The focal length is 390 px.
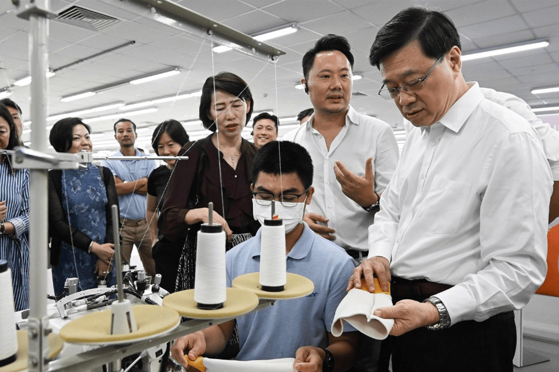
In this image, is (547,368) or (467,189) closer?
(467,189)

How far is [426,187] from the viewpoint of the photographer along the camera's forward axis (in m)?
1.20

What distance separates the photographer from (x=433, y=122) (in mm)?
1209

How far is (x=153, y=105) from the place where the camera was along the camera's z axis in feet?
24.2

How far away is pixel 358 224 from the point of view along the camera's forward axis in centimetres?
182

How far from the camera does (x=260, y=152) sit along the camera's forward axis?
60.1 inches

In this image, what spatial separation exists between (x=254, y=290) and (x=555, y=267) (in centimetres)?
242

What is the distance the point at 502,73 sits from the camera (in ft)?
24.5

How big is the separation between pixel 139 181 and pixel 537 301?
317 cm

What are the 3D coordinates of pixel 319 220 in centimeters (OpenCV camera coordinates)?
(18, 15, 173)

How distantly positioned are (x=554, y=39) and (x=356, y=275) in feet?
20.8

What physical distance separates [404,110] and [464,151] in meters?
0.21

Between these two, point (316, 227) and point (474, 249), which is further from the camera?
point (316, 227)

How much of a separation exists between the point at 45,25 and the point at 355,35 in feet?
17.8

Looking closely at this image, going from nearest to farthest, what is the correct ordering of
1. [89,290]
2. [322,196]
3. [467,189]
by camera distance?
[467,189] < [89,290] < [322,196]

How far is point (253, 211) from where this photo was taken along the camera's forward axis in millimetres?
1502

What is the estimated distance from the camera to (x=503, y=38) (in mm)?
5695

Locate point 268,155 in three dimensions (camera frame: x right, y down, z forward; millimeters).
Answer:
(-40, -116, 1479)

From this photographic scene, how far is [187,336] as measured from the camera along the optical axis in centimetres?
127

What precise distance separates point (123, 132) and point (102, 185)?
539mm

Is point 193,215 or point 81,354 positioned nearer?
point 81,354

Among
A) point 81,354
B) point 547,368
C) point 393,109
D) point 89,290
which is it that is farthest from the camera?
point 393,109

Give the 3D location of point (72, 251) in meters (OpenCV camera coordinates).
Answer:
(-0.91, 0.29, 1.71)
